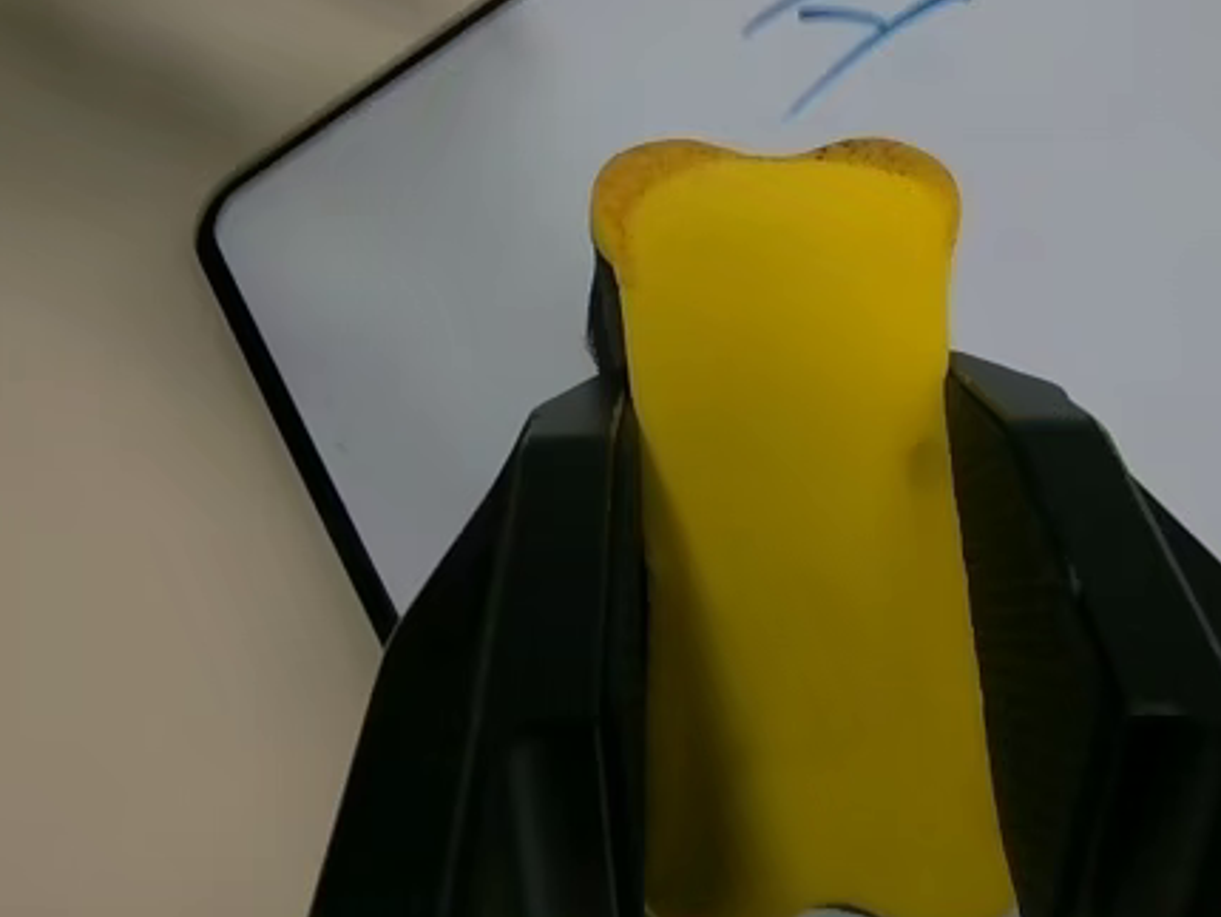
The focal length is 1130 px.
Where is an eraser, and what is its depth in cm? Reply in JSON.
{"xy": [796, 481], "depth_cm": 9.2}
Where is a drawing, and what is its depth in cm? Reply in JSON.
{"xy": [861, 18], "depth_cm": 21.3}
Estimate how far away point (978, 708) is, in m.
0.09
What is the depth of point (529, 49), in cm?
22.7
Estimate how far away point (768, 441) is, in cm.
9.3
